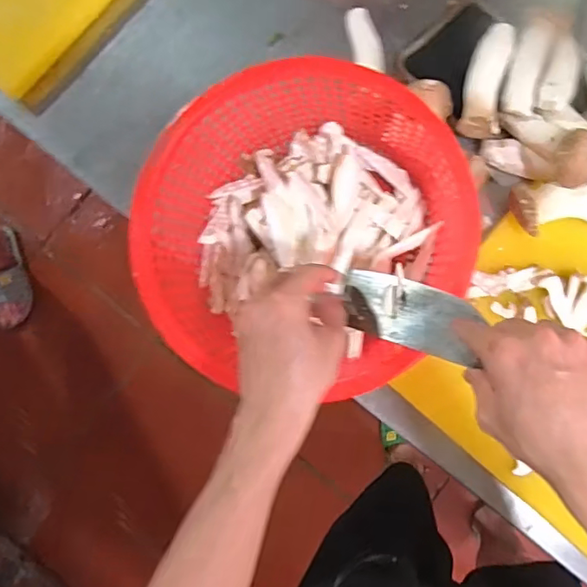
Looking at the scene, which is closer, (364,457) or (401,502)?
(401,502)

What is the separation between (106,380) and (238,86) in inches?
48.66

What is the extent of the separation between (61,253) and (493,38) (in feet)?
4.468

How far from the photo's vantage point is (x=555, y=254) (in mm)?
581

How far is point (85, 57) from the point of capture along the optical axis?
773 mm

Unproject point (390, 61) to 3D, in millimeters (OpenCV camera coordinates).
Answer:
(122, -284, 648)

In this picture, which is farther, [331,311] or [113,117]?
[113,117]

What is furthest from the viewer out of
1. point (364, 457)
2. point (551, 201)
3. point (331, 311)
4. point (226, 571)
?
point (364, 457)

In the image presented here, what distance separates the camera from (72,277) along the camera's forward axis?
1659mm

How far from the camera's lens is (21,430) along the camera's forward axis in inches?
64.14

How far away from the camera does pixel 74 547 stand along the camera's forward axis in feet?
5.145

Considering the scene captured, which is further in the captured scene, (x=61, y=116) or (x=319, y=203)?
(x=61, y=116)

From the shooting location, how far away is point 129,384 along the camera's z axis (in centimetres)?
166.9

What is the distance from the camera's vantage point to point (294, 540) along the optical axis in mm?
1295

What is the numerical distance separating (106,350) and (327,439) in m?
0.687

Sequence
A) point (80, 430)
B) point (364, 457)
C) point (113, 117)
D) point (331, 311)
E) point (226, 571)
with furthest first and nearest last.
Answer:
point (80, 430) > point (364, 457) > point (113, 117) > point (331, 311) > point (226, 571)

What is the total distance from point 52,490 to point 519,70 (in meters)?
1.526

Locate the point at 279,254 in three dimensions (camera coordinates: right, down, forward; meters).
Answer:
(-0.008, -0.044, 0.616)

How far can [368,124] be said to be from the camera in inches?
24.81

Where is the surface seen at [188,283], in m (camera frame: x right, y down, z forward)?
(-0.105, -0.013, 0.648)

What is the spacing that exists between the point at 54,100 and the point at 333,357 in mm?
554

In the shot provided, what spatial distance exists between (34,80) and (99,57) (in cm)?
8.4

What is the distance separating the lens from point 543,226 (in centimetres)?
57.4
